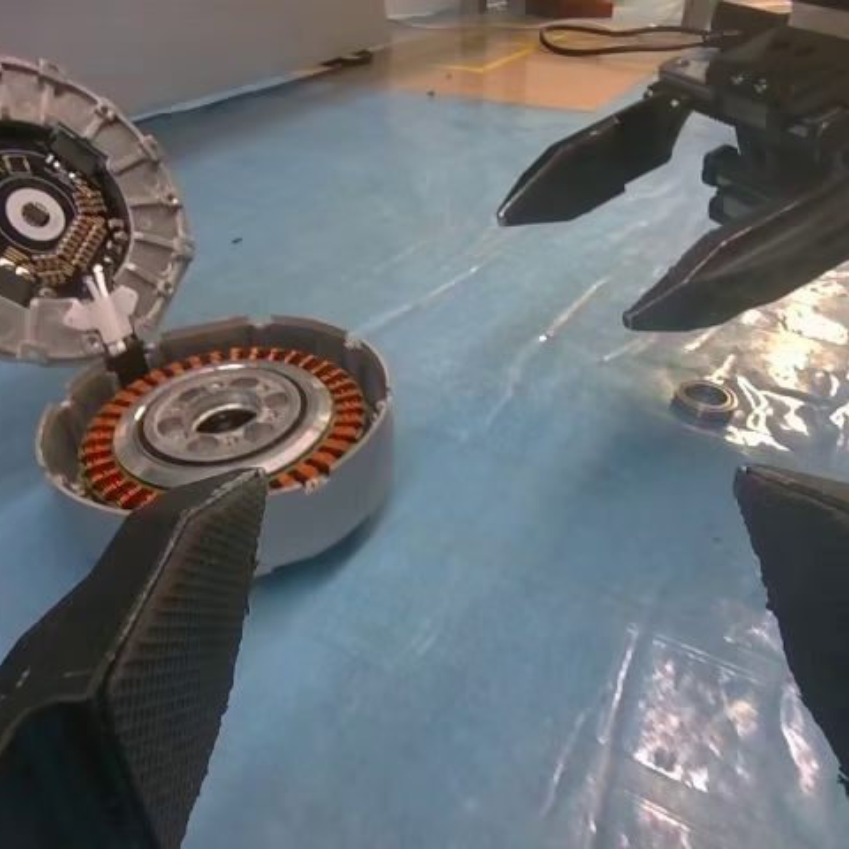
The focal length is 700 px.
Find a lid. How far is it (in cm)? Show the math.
Position in the image: (11, 190)
Edges: (26, 61), (26, 359)
Apparent size = 359 − 61 = 298 px
Physical size ≈ 8.3 cm
Depth = focal length × physical size / apparent size = 700 × 8.3 / 298 = 19.5 cm
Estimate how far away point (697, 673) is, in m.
0.160
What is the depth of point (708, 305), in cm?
19.2
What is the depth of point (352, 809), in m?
0.138
